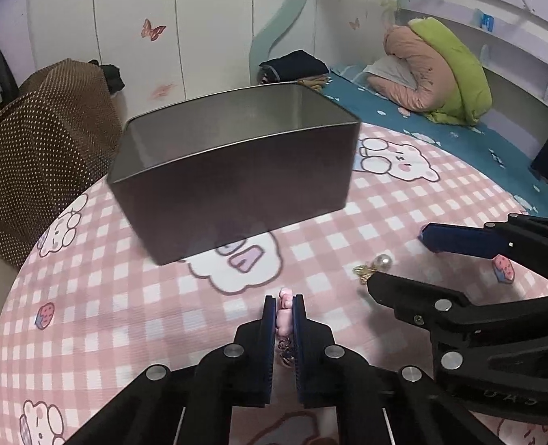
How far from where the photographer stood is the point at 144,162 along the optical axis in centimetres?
18.8

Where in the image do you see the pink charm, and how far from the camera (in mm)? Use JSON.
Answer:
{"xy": [284, 316], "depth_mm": 118}

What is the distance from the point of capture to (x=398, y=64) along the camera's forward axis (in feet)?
3.489

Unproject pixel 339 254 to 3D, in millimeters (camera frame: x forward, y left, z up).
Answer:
(152, -41, -20)

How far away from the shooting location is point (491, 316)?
5.9cm

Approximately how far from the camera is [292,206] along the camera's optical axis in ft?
0.521

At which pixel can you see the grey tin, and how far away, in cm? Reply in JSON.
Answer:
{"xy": [236, 179], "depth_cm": 12.9}

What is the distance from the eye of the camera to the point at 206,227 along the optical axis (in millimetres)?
145

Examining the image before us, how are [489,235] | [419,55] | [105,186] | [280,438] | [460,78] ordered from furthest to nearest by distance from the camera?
1. [419,55]
2. [460,78]
3. [105,186]
4. [489,235]
5. [280,438]

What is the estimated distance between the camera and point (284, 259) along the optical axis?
15.2 cm

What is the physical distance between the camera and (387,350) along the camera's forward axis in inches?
4.26

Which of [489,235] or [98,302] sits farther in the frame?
[98,302]

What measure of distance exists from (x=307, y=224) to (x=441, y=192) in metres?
0.135

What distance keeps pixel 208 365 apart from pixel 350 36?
1.878m

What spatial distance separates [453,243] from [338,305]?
87mm

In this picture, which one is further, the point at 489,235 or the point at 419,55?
the point at 419,55

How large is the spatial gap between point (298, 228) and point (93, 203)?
20.1 cm

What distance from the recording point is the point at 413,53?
0.940 metres

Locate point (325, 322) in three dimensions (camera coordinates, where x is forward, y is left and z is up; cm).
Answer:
(12.2, -2.7, -5.2)
